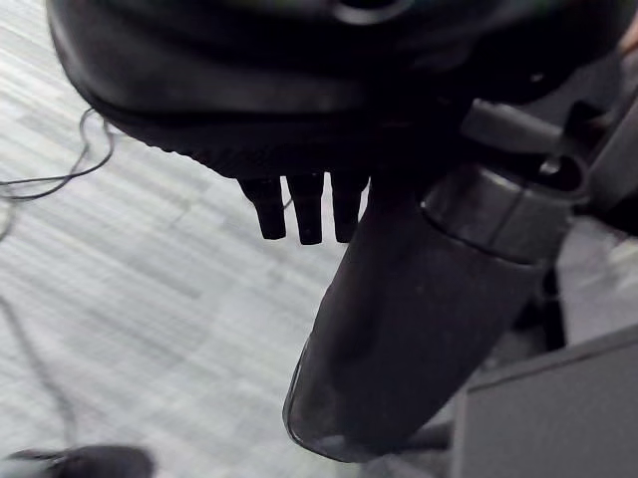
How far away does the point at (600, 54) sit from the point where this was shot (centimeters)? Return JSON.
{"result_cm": 4.3}
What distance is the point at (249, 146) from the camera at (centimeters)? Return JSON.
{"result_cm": 6.1}
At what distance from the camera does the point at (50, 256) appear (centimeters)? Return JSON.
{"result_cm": 64.0}
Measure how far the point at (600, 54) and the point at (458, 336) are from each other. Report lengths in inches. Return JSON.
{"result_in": 2.9}
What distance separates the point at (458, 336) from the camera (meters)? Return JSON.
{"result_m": 0.092}
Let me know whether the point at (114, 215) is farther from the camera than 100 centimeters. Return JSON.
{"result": false}
